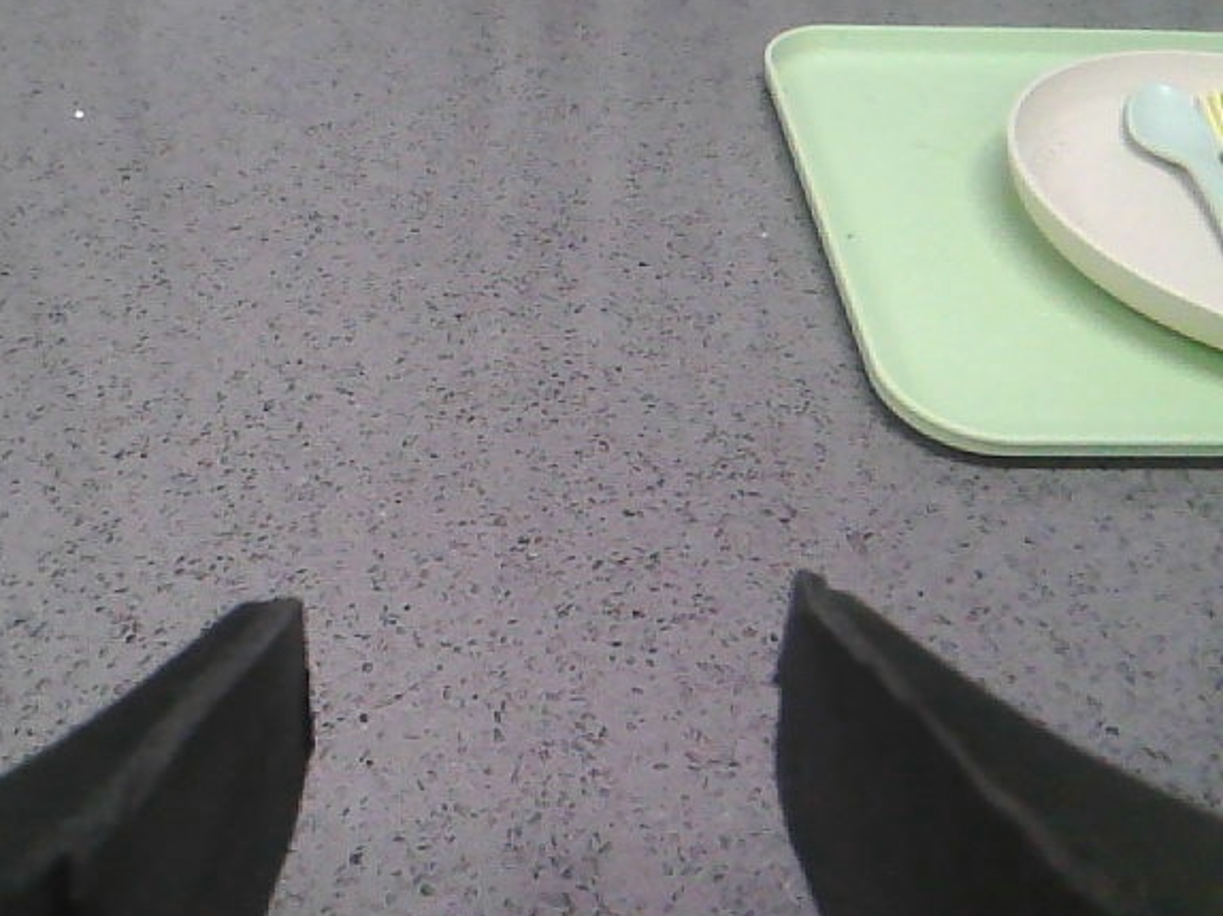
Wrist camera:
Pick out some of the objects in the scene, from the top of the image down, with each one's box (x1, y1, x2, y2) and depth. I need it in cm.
1. green tray: [765, 26, 1223, 456], 36.1 cm
2. white plate: [1008, 51, 1223, 347], 40.5 cm
3. light blue spoon: [1125, 83, 1223, 232], 43.8 cm

